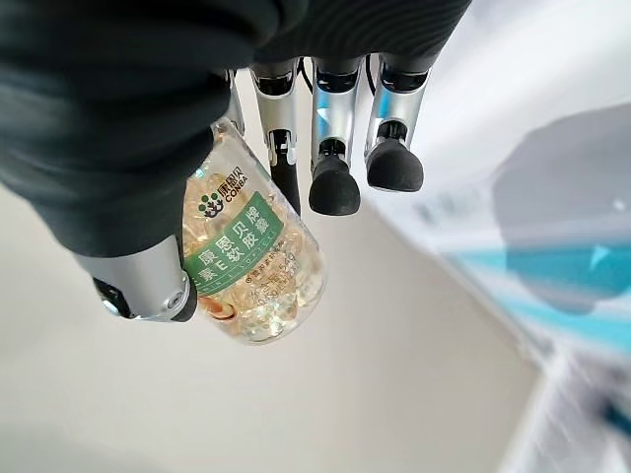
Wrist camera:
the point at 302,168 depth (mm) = 597
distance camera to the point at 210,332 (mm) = 535
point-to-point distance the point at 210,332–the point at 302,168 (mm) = 347
